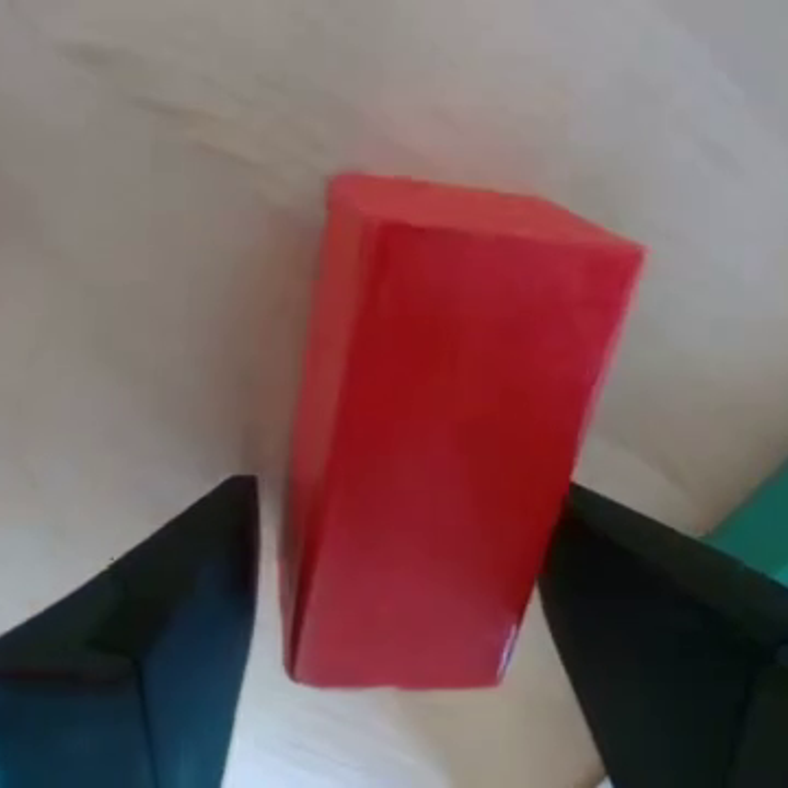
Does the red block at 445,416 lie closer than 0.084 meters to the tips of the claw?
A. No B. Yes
B. Yes

